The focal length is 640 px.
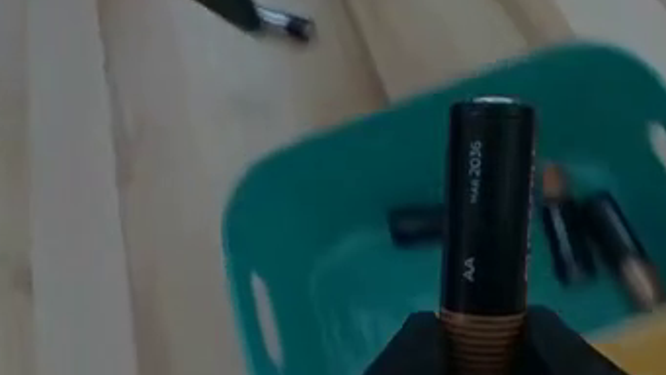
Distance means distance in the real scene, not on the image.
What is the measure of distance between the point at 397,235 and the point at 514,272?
162 millimetres

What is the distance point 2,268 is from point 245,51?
0.159 meters

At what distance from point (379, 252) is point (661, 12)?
0.577ft

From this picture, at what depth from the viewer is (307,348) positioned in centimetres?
23.9

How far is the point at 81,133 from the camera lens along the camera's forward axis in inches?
13.84

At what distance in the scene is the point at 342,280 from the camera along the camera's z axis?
26.1 cm

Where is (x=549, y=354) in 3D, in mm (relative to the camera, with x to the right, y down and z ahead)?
(29, 22, 82)

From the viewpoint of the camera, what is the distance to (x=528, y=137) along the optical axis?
3.77 inches

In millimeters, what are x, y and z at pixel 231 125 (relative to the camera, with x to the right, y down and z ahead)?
(-49, -30, 325)

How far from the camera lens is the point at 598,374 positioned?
75 mm

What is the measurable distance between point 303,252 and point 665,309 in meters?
0.134

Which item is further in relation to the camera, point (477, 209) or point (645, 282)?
point (645, 282)

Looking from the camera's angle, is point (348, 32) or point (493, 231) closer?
point (493, 231)

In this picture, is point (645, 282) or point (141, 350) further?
point (141, 350)

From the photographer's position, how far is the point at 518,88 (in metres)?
0.226

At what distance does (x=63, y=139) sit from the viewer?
35.3cm

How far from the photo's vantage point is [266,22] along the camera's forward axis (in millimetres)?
357

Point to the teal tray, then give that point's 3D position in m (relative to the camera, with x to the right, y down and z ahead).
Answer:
(362, 297), at (0.012, 0.045, 0.255)
